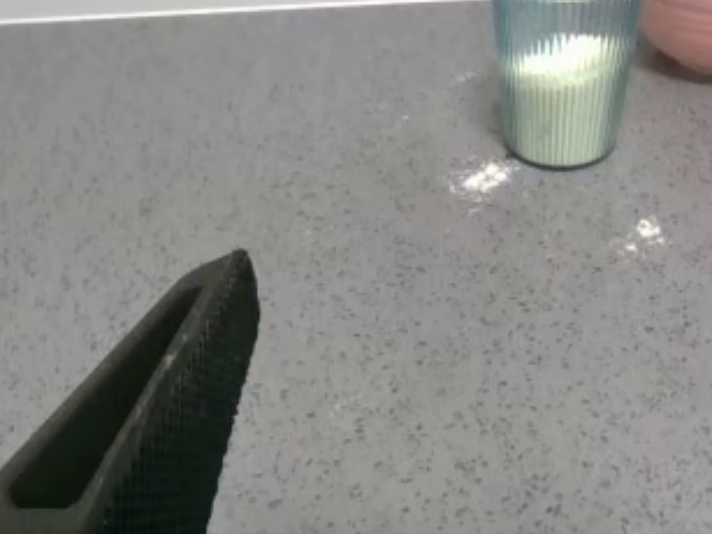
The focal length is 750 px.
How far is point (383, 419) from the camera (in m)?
0.329
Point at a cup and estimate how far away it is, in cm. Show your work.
Location: (578, 98)
Edge pixels: (497, 53), (634, 53)
Span in the image = 634 − 497 = 137 px
Actual span ≈ 7.4 cm
Depth = focal length × actual span / span in the image = 750 × 7.4 / 137 = 40.5 cm
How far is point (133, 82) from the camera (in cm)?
56.1
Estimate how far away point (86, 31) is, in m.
0.628
